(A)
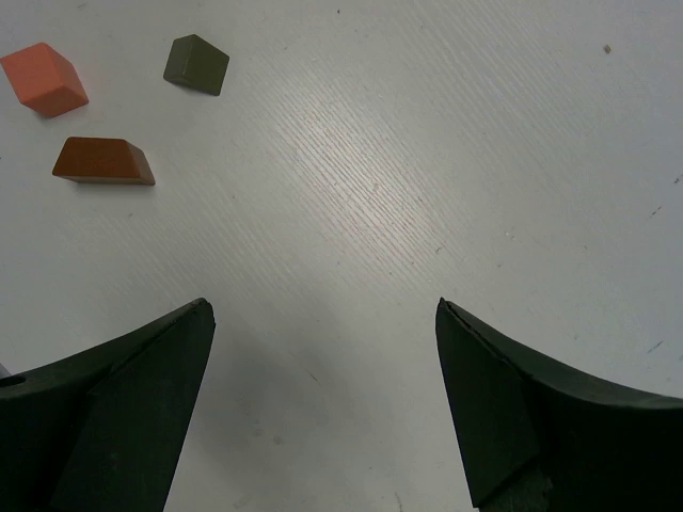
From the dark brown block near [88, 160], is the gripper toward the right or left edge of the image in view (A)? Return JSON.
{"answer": "right"}
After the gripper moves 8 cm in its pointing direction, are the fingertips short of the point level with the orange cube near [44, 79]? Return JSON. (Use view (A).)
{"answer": true}
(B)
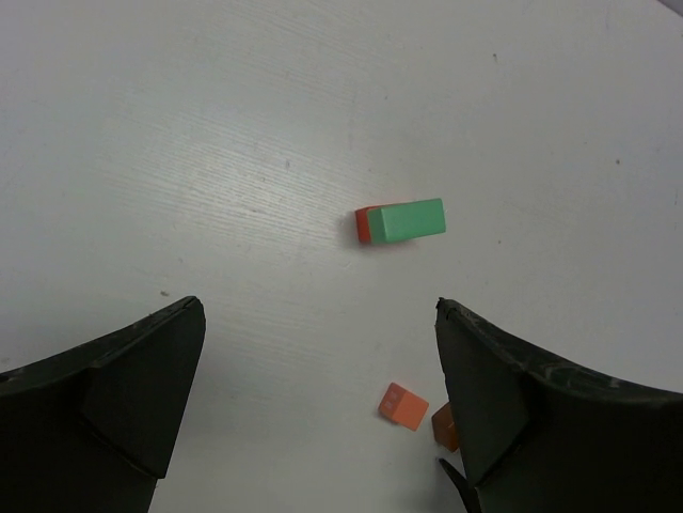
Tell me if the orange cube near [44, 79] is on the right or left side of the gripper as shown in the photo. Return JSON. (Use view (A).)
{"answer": "left"}
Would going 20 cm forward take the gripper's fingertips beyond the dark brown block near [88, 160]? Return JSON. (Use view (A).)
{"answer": true}
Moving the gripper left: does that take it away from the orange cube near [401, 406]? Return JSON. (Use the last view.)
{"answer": true}
